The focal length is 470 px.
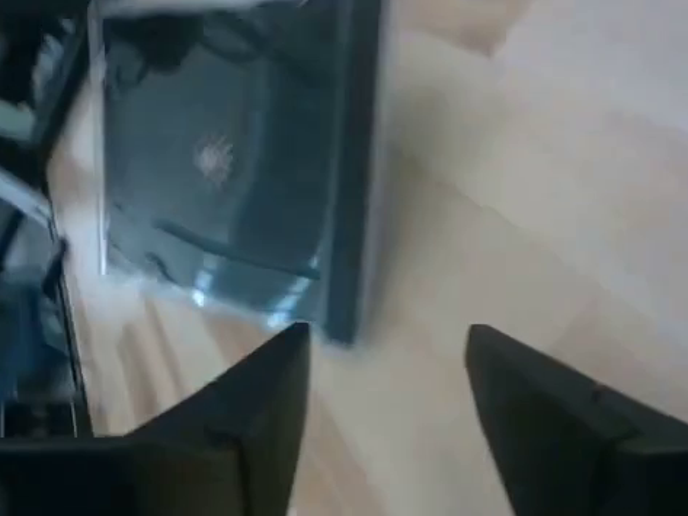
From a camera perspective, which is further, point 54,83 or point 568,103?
point 54,83

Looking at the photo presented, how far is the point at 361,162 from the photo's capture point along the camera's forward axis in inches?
6.15

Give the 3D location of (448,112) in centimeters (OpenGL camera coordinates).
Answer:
(3.9, 5.5, -17.8)

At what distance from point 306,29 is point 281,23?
0.01 m

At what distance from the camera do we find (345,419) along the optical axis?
179 mm

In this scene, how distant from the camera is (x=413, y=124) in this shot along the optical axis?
189mm

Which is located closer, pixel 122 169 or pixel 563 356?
pixel 563 356

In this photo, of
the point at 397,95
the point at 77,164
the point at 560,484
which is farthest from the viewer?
the point at 77,164

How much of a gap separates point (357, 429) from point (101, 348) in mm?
257

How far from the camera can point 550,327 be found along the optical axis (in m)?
0.14

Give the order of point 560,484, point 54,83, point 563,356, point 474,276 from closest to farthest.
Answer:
point 560,484
point 563,356
point 474,276
point 54,83

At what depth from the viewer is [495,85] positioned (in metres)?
0.17

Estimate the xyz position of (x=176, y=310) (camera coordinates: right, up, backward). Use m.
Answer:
(-0.101, -0.032, -0.285)

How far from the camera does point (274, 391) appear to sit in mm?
72

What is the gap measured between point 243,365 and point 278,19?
0.13 metres

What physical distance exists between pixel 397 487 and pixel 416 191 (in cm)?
10.5

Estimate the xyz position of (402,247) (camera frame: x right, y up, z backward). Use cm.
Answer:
(2.2, 0.4, -17.9)

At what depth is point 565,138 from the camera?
5.69 inches

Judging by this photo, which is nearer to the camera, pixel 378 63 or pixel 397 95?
pixel 378 63

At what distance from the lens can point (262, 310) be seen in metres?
0.19

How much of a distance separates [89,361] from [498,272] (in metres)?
0.33

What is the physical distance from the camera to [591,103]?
141 mm

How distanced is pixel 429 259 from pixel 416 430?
0.193ft
